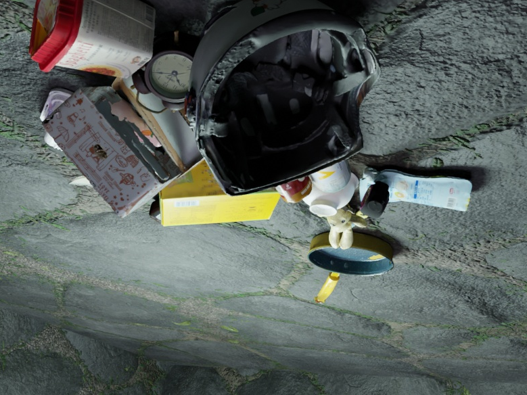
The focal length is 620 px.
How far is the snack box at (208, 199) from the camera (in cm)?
111.9
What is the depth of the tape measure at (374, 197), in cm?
106.4
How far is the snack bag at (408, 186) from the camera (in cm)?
109.1
